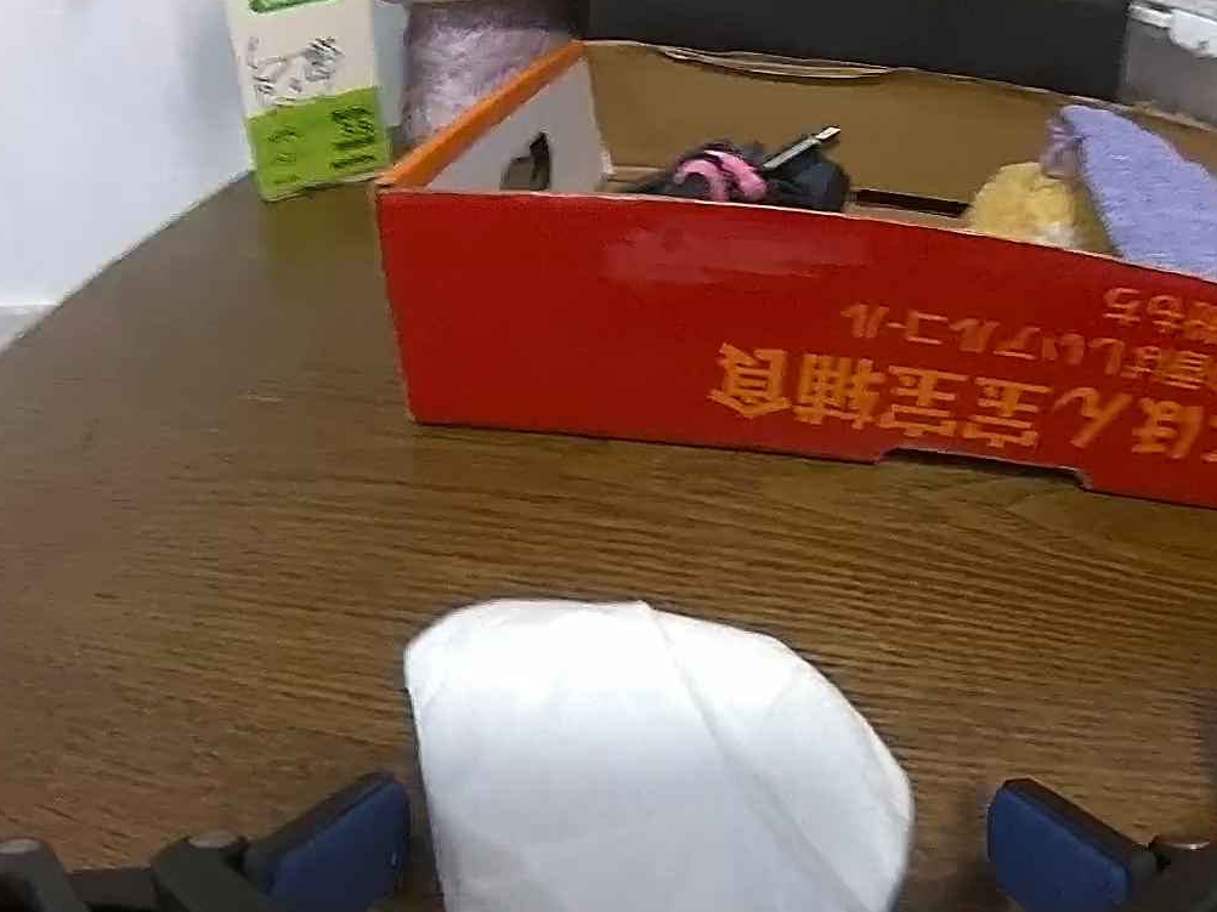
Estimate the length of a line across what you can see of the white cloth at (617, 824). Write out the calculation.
Actual span: about 8.0 cm
Edges: (431, 819), (909, 833)
Span in pixels = sqrt((909 - 431)^2 + (833 - 819)^2) = 478 px
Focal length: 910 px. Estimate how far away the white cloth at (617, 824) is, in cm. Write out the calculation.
Depth = focal length * actual span / span in pixels = 910 * 8.0 / 478 = 15.2 cm
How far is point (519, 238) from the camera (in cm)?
20.2
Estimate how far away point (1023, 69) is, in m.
0.358
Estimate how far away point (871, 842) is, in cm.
14.1
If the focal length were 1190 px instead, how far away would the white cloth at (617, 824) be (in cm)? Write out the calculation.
Depth = focal length * actual span / span in pixels = 1190 * 8.0 / 478 = 19.9 cm
